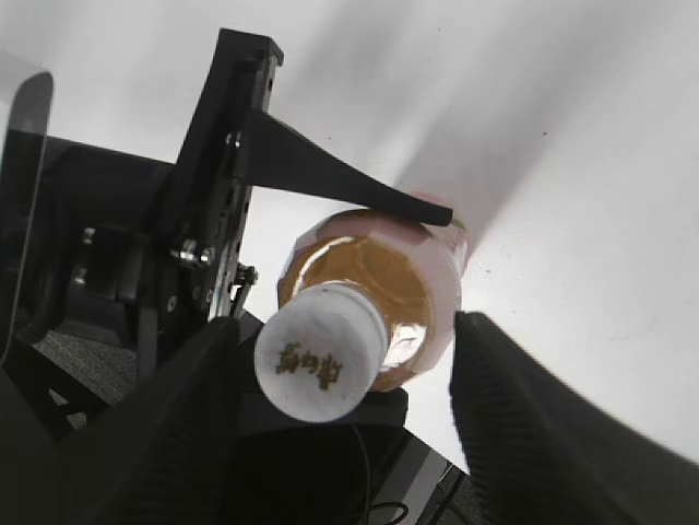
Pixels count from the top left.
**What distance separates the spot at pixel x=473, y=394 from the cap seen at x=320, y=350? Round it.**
4 cm

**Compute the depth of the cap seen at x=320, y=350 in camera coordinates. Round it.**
12 cm

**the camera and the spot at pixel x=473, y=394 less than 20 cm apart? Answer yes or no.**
yes

